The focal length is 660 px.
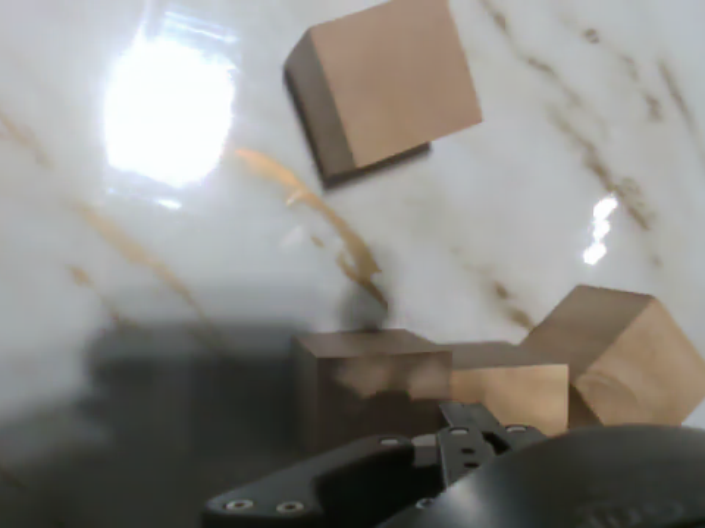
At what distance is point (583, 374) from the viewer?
300 mm

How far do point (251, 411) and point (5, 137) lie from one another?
0.165 meters

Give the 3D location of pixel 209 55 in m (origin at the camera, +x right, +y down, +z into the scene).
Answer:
(-0.065, -0.096, 0.304)

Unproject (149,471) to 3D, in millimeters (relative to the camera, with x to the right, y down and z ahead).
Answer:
(-95, 97, 310)

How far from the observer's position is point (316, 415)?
26.9 centimetres

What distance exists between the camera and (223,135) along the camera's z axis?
1.013ft

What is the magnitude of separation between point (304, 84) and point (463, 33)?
0.096 meters

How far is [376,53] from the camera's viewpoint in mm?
262

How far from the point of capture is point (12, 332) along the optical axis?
291 mm

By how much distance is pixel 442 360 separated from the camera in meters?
0.281

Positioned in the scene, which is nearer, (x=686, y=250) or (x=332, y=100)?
(x=332, y=100)

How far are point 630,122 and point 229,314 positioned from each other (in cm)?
23.8

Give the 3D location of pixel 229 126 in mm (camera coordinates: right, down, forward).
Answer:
(-57, -64, 309)

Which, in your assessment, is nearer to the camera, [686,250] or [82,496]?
[82,496]

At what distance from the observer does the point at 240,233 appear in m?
0.314

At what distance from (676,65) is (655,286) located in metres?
0.123

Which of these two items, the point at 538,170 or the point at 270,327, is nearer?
the point at 270,327

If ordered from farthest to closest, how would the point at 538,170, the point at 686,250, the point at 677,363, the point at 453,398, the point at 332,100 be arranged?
1. the point at 686,250
2. the point at 538,170
3. the point at 677,363
4. the point at 453,398
5. the point at 332,100

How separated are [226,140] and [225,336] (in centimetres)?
9.3

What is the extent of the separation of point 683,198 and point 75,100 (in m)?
0.321

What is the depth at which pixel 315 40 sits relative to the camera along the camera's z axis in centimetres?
25.6

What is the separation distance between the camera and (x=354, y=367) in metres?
0.271

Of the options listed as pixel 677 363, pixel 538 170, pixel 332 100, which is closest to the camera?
pixel 332 100
